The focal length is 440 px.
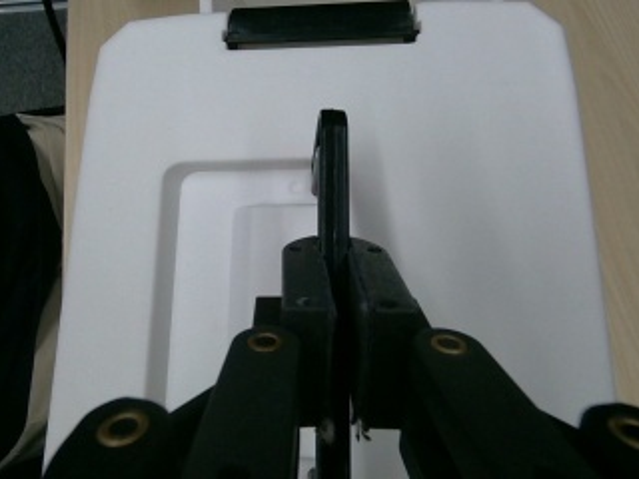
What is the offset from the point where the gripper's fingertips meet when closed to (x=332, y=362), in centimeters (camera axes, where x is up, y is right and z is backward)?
(-1.6, 0.2, 3.4)

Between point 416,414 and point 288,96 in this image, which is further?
point 288,96

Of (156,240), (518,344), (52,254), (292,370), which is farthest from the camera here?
(52,254)

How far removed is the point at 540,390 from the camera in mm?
115

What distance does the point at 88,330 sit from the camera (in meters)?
0.134

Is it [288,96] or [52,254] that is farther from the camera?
[52,254]

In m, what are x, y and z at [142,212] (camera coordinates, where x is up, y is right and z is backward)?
(0.009, -0.062, -0.147)

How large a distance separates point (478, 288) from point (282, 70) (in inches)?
3.94

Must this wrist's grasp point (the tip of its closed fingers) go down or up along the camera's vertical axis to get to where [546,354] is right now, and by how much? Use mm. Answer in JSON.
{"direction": "down", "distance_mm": 24}

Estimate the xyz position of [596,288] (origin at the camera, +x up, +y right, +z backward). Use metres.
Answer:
(-0.013, 0.076, -0.125)

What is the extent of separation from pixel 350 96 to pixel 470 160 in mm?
46

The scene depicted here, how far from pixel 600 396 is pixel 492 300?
3.3 cm

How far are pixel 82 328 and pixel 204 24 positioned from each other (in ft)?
0.389

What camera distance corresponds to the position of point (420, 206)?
0.468ft

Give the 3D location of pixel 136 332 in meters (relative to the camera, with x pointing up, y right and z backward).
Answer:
(-0.029, -0.058, -0.133)

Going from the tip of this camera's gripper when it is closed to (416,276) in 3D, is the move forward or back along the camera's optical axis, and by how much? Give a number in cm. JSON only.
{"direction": "forward", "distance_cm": 2.1}

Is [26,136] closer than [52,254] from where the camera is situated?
No

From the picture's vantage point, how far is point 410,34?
14.6 centimetres

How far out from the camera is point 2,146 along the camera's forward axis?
1.339 feet

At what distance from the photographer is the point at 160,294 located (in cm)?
14.0

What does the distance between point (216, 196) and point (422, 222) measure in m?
0.071

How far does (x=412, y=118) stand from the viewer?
152 millimetres

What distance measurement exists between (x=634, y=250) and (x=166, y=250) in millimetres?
379

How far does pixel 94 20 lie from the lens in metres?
0.396

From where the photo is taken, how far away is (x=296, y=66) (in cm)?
15.8

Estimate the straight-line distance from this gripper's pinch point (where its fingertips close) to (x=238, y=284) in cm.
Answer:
3.9

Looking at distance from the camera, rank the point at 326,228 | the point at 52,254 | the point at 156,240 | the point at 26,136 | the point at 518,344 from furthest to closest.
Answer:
the point at 26,136
the point at 52,254
the point at 156,240
the point at 518,344
the point at 326,228
